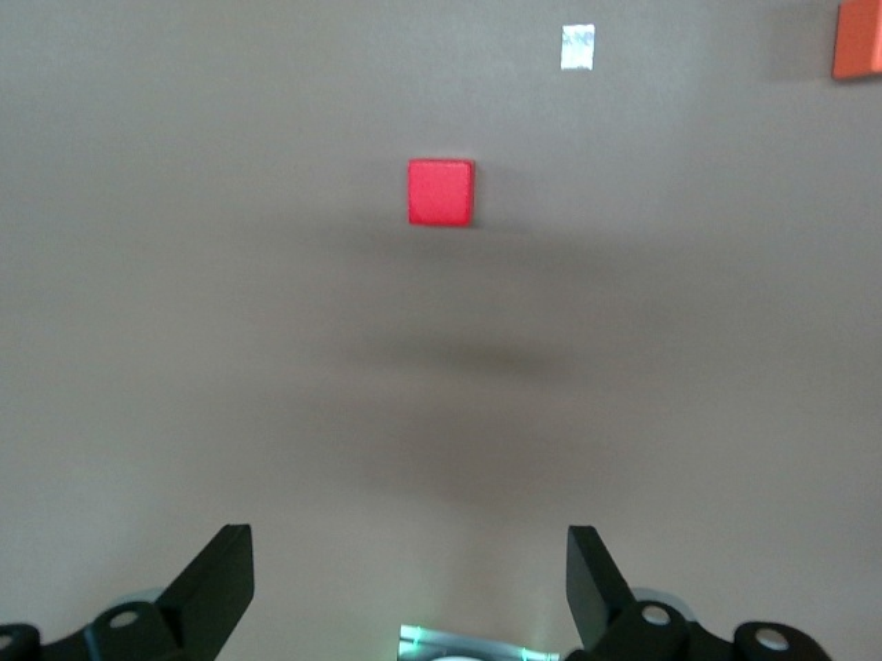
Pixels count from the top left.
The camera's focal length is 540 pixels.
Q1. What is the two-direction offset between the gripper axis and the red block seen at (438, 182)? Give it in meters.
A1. 0.005 meters right, 0.159 meters up

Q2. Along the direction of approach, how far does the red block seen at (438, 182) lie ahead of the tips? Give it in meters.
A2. 0.264 meters

